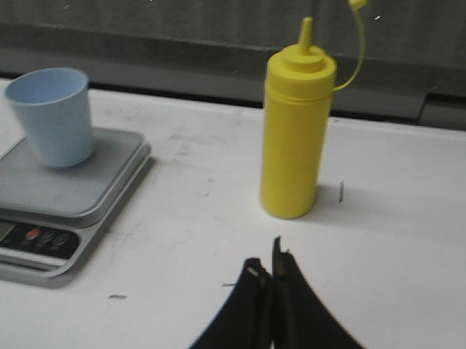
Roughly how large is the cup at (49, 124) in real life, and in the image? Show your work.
Actual size ≈ 10.2 cm
Opposite edges: (44, 69), (53, 166)
Apparent size = sqrt((53 - 44)^2 + (166 - 69)^2) = 97 px
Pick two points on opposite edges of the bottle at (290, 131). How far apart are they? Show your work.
Actual size ≈ 17.6 cm
Opposite edges: (264, 208), (319, 48)
Apparent size = sqrt((319 - 264)^2 + (208 - 48)^2) = 169 px
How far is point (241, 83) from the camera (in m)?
0.61
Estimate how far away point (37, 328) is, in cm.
33.6
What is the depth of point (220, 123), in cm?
59.0
